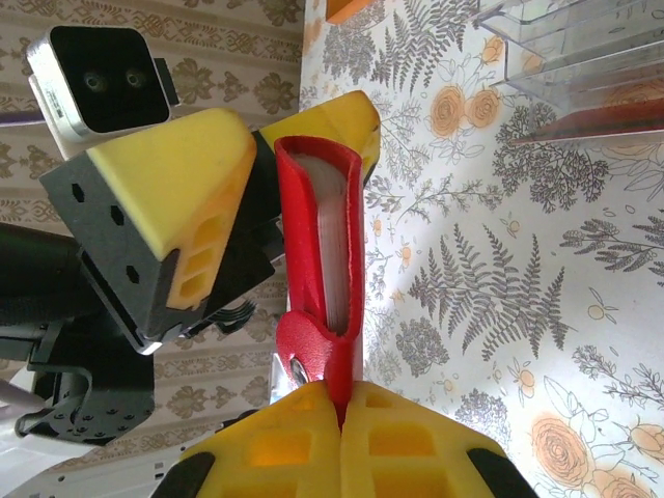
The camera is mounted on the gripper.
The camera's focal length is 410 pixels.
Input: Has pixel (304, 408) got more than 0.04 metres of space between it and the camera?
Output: yes
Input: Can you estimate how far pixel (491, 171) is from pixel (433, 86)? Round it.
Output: Somewhere around 0.10 metres.
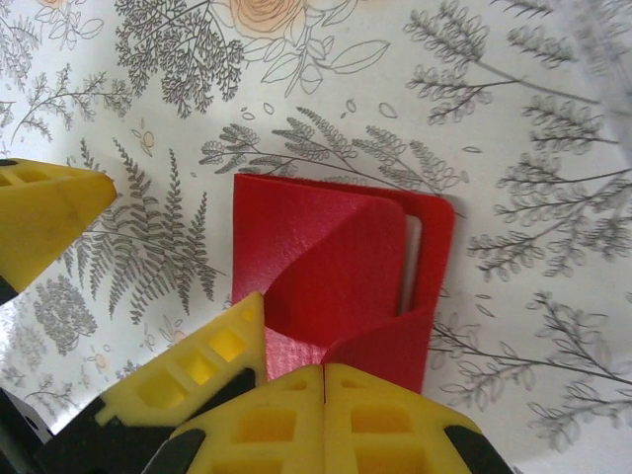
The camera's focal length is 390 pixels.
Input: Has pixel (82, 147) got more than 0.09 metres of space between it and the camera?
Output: yes
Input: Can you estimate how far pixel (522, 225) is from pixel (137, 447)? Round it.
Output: Somewhere around 0.11 metres.
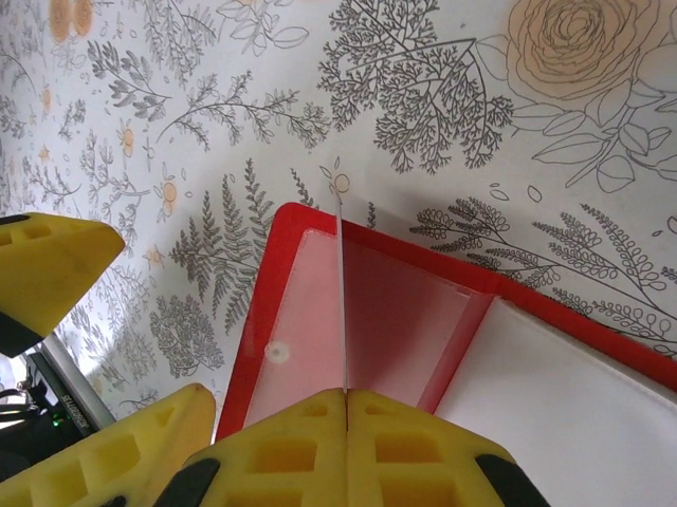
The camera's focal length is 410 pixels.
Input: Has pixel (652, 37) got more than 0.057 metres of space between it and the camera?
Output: yes
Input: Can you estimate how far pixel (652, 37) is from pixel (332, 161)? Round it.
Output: Somewhere around 0.11 metres.
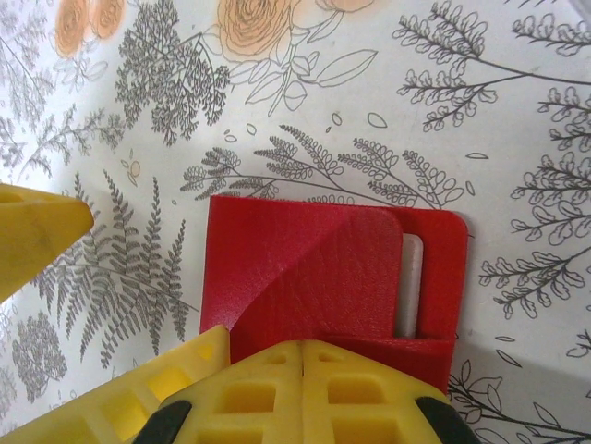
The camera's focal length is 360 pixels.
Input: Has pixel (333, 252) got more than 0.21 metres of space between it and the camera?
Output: no
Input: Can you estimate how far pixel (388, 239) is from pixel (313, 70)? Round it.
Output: Somewhere around 0.06 metres.
